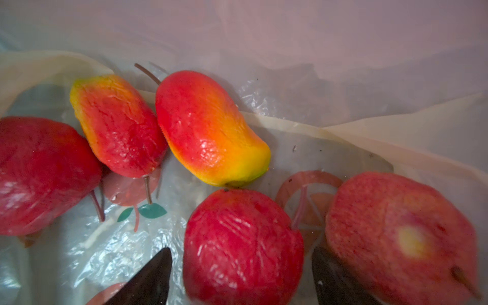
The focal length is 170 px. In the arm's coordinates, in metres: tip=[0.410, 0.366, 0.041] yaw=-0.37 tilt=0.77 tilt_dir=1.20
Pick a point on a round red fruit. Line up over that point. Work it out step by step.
Round red fruit: pixel (243, 232)
Spot straight below the gripper: (242, 254)
Offset right in the image ≈ 0.000 m
Offset up in the image ≈ 0.012 m
Image right, in the arm's axes = (cos(yaw), sin(yaw)) = (cos(-0.37), sin(-0.37)) = (0.932, -0.362)
Image up, in the arm's axes = (-sin(yaw), cos(yaw)) = (0.362, 0.932)
Move = offset right · image right + offset up · image up = 0.000 · (0.932, -0.362) + 0.012 · (0.362, 0.932) = (0.004, 0.011) m
Target = tip + move = (0.410, 0.366) + (0.004, 0.011) = (0.414, 0.377) m
Length of the move = √(0.004² + 0.011²) = 0.012 m
Lined up to begin with (within 0.02 m)? 0.012 < 0.02, so yes
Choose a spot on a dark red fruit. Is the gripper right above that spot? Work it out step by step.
Dark red fruit: pixel (45, 173)
Spot straight below the gripper: (242, 254)
Offset right in the image ≈ -0.105 m
Offset up in the image ≈ 0.038 m
Image right, in the arm's axes = (cos(yaw), sin(yaw)) = (cos(-0.37), sin(-0.37)) = (0.932, -0.362)
Image up, in the arm's axes = (-sin(yaw), cos(yaw)) = (0.362, 0.932)
Move = offset right · image right + offset up · image up = -0.105 · (0.932, -0.362) + 0.038 · (0.362, 0.932) = (-0.084, 0.073) m
Target = tip + move = (0.410, 0.366) + (-0.084, 0.073) = (0.326, 0.439) m
Length of the move = √((-0.084)² + 0.073²) = 0.111 m
Lined up (within 0.02 m)? 0.111 ≥ 0.02, so no
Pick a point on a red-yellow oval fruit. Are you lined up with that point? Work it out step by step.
Red-yellow oval fruit: pixel (119, 126)
Spot straight below the gripper: (242, 254)
Offset right in the image ≈ -0.072 m
Offset up in the image ≈ 0.064 m
Image right, in the arm's axes = (cos(yaw), sin(yaw)) = (cos(-0.37), sin(-0.37)) = (0.932, -0.362)
Image up, in the arm's axes = (-sin(yaw), cos(yaw)) = (0.362, 0.932)
Move = offset right · image right + offset up · image up = -0.072 · (0.932, -0.362) + 0.064 · (0.362, 0.932) = (-0.044, 0.086) m
Target = tip + move = (0.410, 0.366) + (-0.044, 0.086) = (0.366, 0.452) m
Length of the move = √((-0.044)² + 0.086²) = 0.097 m
Lined up (within 0.02 m)? 0.097 ≥ 0.02, so no
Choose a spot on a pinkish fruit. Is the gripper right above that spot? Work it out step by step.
Pinkish fruit: pixel (398, 237)
Spot straight below the gripper: (242, 254)
Offset right in the image ≈ 0.068 m
Offset up in the image ≈ 0.011 m
Image right, in the arm's axes = (cos(yaw), sin(yaw)) = (cos(-0.37), sin(-0.37)) = (0.932, -0.362)
Image up, in the arm's axes = (-sin(yaw), cos(yaw)) = (0.362, 0.932)
Move = offset right · image right + offset up · image up = 0.068 · (0.932, -0.362) + 0.011 · (0.362, 0.932) = (0.067, -0.014) m
Target = tip + move = (0.410, 0.366) + (0.067, -0.014) = (0.477, 0.352) m
Length of the move = √(0.067² + (-0.014)²) = 0.068 m
Lined up (within 0.02 m)? 0.068 ≥ 0.02, so no
